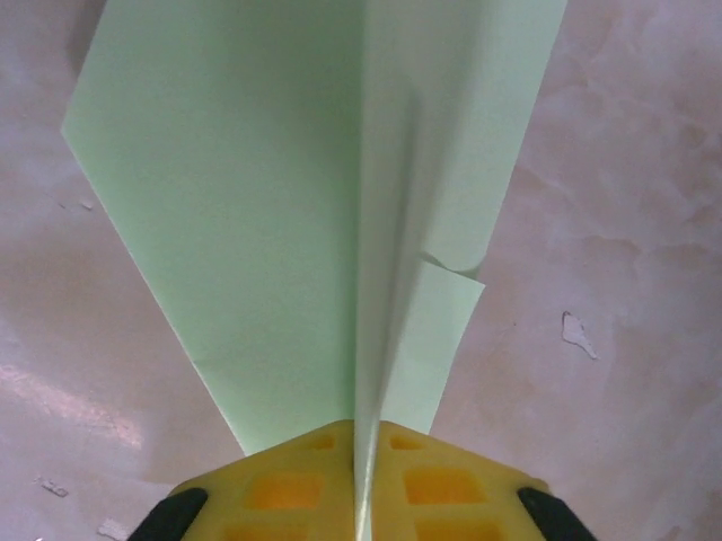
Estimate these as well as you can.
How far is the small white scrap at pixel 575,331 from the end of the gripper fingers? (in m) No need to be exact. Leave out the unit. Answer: 0.07
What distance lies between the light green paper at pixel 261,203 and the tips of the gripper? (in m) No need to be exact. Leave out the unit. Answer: 0.06
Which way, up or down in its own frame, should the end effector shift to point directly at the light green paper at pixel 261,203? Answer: up
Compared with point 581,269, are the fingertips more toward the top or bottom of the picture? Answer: bottom
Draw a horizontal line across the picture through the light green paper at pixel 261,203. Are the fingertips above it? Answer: no
